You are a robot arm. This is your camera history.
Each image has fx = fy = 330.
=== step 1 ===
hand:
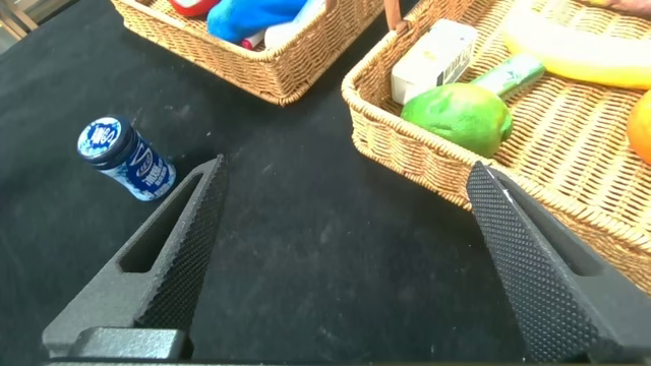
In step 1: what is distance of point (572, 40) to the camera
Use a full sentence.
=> The estimated depth of point (572, 40) from the camera is 279 mm.
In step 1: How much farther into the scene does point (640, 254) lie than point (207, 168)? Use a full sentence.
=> Depth-wise, point (640, 254) exceeds point (207, 168) by 60 mm.
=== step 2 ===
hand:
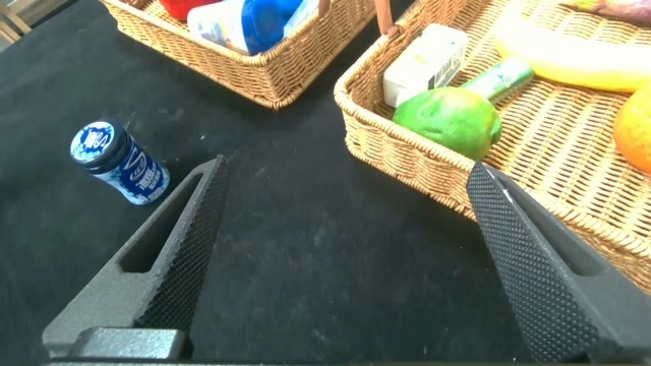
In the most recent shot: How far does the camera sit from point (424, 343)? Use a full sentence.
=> The image puts point (424, 343) at a depth of 226 mm.
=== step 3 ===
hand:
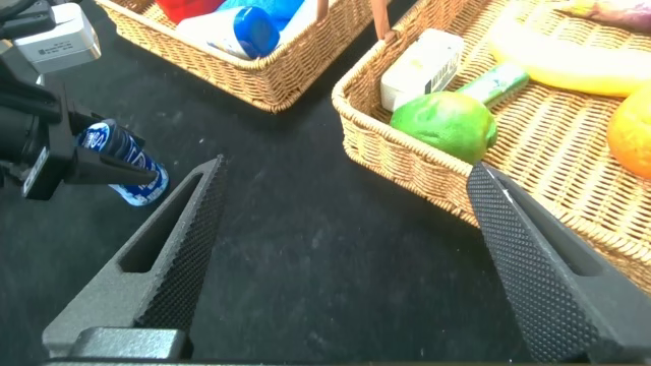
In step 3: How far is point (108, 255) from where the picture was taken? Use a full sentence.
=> The camera sees point (108, 255) at a depth of 319 mm.
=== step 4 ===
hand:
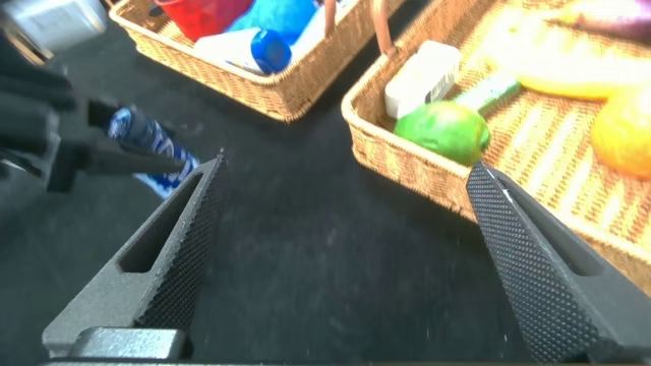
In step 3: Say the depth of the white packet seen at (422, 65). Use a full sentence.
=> Relative to the camera, the white packet seen at (422, 65) sits at a depth of 297 mm.
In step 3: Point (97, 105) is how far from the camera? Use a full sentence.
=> The camera depth at point (97, 105) is 447 mm.
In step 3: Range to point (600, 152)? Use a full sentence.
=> The image puts point (600, 152) at a depth of 268 mm.
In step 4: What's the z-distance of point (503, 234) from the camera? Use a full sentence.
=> Looking through the camera, point (503, 234) is about 103 mm away.
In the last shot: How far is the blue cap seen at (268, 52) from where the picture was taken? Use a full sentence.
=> The distance between the lens and the blue cap seen at (268, 52) is 344 mm.
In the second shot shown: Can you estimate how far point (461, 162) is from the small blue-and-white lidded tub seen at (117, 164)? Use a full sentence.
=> A straight line from the small blue-and-white lidded tub seen at (117, 164) to point (461, 162) would be 282 mm long.
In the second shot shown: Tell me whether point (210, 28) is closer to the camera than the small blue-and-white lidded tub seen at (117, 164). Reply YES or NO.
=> NO.
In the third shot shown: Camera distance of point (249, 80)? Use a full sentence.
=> Point (249, 80) is at a depth of 349 mm.
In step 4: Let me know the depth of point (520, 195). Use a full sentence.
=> The camera sees point (520, 195) at a depth of 103 mm.
